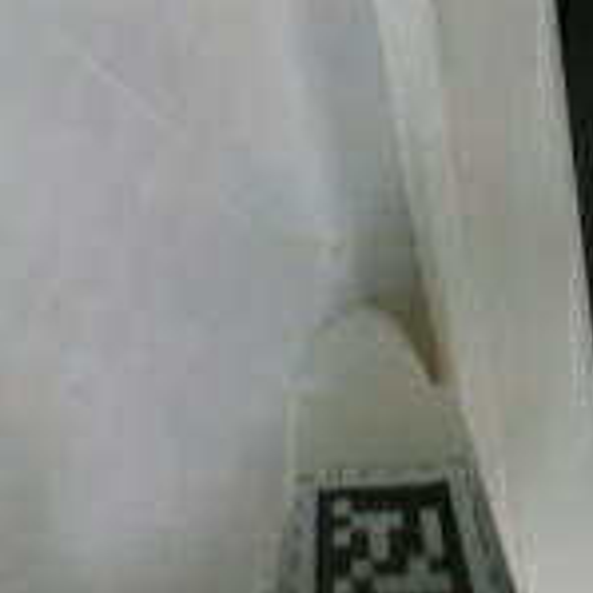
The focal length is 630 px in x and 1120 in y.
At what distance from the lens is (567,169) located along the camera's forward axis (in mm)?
115

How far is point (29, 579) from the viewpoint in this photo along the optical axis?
150mm

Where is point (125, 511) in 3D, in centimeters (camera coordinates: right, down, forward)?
(-3.9, 2.8, 14.8)

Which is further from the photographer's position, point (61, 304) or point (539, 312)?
point (61, 304)

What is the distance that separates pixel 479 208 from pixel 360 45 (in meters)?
0.035

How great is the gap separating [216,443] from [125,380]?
0.022 metres

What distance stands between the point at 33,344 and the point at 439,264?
0.288ft

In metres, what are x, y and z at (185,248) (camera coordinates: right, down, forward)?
(-0.024, -0.006, 0.140)

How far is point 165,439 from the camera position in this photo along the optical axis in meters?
0.146

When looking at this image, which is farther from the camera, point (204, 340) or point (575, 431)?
point (204, 340)

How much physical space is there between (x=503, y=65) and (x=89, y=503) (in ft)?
0.343

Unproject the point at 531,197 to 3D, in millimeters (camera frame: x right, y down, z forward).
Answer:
(44, -11, 116)

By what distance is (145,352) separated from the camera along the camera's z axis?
0.143 m

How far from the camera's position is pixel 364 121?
0.449 ft

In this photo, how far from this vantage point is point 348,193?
0.456 ft

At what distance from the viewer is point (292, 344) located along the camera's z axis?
5.65 inches

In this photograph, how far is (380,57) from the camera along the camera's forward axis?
0.135 metres

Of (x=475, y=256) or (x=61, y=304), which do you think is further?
(x=61, y=304)

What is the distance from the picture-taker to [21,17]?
5.22 inches

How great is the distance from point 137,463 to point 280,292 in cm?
4.0

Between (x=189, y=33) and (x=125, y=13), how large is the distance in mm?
13
